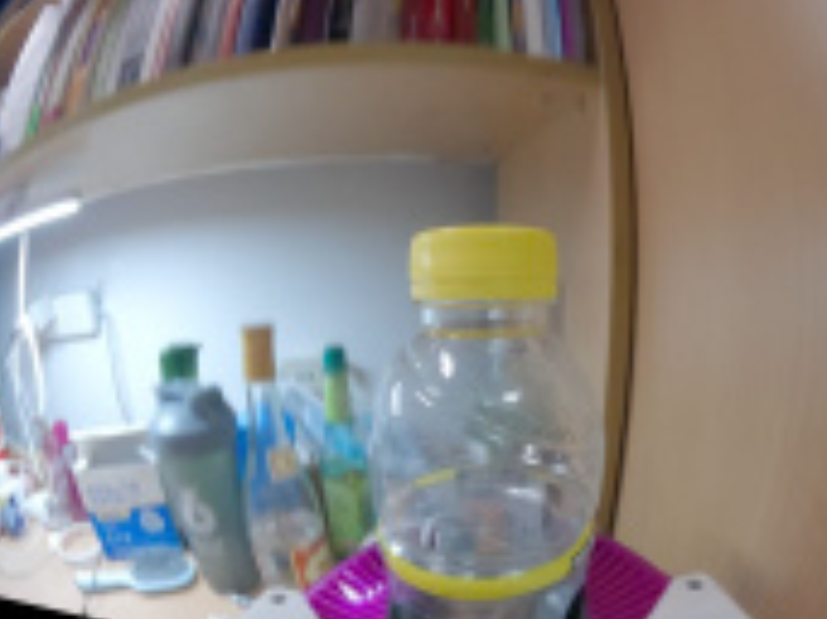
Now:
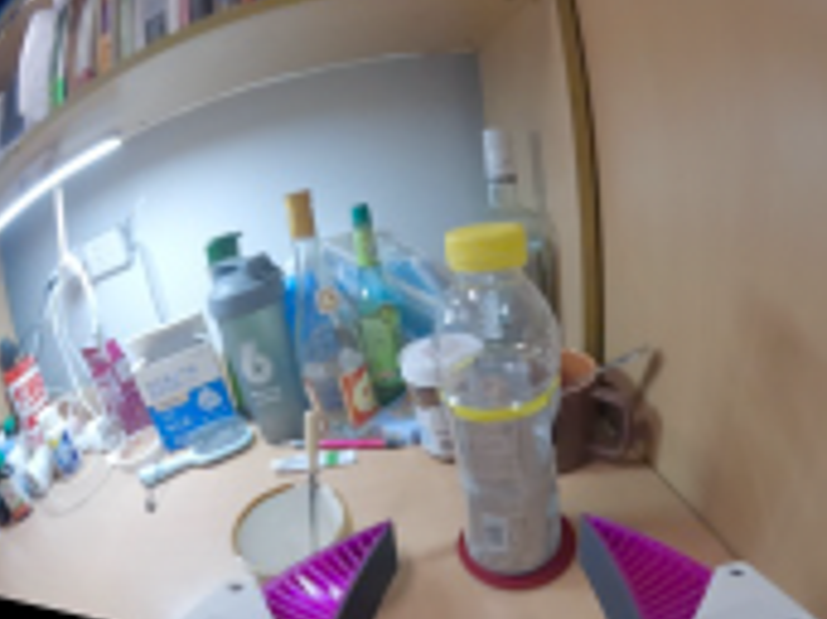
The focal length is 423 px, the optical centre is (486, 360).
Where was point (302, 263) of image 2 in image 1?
[257, 409]
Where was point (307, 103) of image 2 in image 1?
[300, 197]
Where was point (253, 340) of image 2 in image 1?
[195, 487]
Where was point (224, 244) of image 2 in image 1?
[182, 356]
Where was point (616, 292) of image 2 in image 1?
[640, 501]
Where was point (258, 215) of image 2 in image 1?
[232, 318]
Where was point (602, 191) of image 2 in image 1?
[638, 373]
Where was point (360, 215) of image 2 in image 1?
[333, 359]
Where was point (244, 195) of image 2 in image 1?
[219, 292]
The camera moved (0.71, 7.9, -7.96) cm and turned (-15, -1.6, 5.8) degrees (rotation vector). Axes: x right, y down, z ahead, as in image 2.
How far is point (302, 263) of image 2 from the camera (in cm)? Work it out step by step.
Same point in image 1: (257, 409)
Lens distortion: too large to triangulate
Depth ≈ 40.8 cm
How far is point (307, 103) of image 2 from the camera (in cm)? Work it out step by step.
Same point in image 1: (300, 197)
Lens distortion: too large to triangulate
Depth ≈ 56.8 cm
